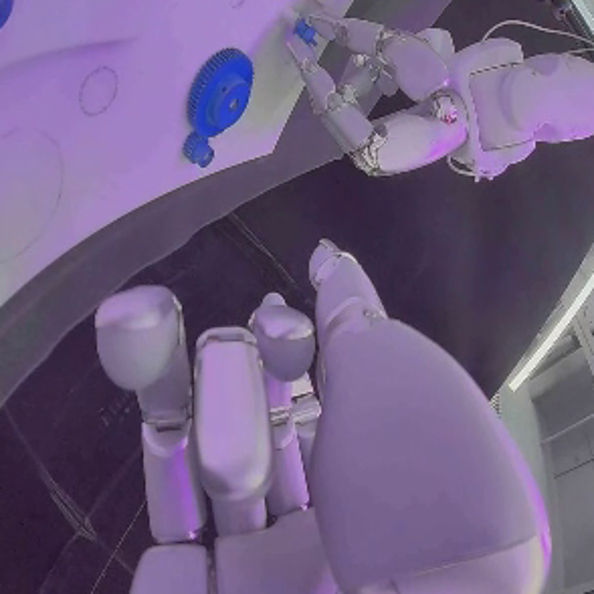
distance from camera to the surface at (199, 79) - 178 millimeters
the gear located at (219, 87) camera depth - 186 millimeters
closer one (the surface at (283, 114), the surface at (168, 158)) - the surface at (168, 158)
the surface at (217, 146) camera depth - 262 millimeters
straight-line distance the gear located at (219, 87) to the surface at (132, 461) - 698 millimeters
